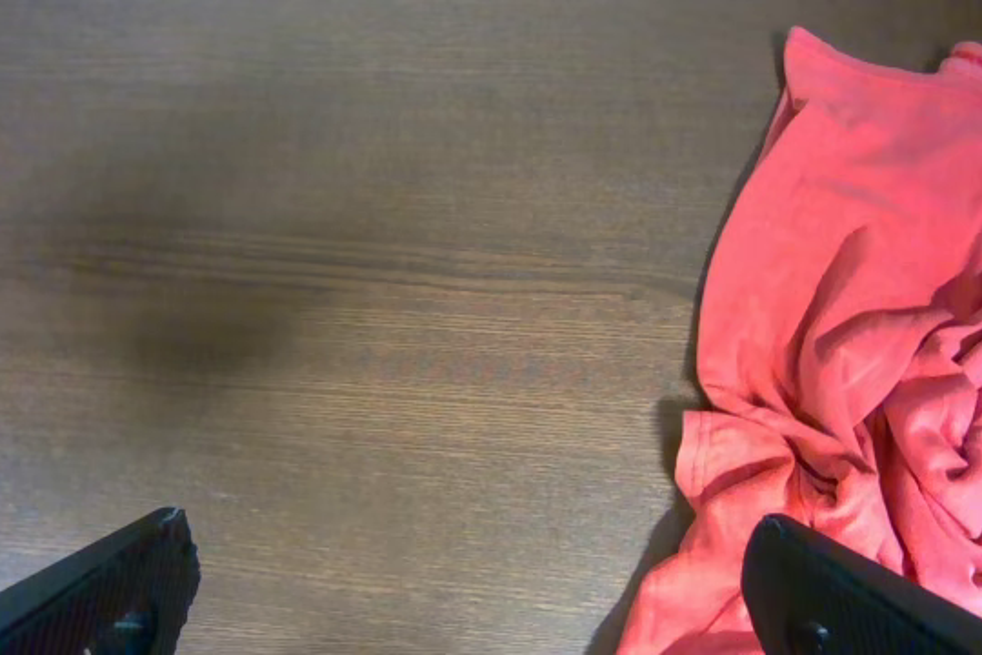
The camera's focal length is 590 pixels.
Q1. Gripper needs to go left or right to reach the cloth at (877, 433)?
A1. right

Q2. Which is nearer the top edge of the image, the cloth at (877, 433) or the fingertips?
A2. the cloth at (877, 433)

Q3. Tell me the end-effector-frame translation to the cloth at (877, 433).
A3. 0.222 m to the right, 0.115 m down, 0.196 m forward

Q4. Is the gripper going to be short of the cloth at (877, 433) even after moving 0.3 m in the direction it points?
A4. no

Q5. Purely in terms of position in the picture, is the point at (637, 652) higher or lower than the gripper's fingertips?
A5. lower

